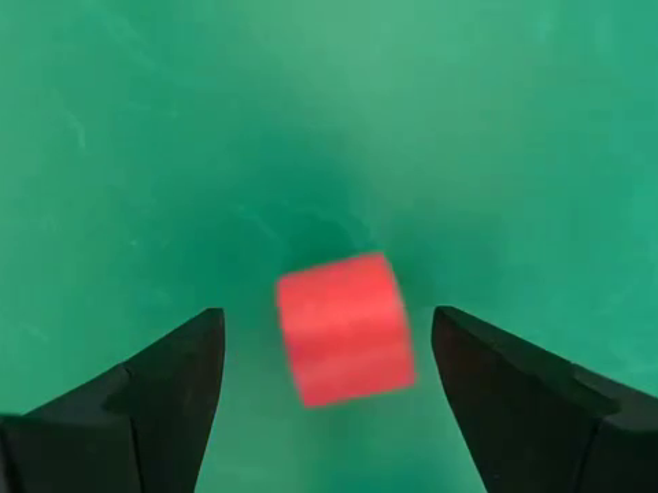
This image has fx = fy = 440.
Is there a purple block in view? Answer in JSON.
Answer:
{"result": false}
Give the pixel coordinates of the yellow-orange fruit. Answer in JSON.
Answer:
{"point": null}
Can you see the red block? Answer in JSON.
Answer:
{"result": true}
